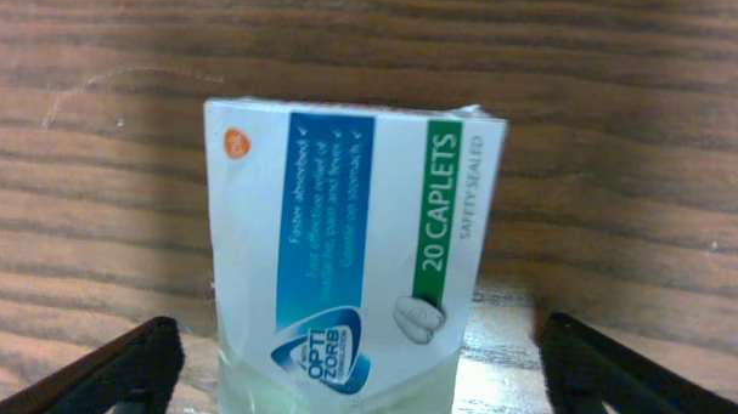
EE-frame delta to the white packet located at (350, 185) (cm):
right by 0, up by 5, back by 1
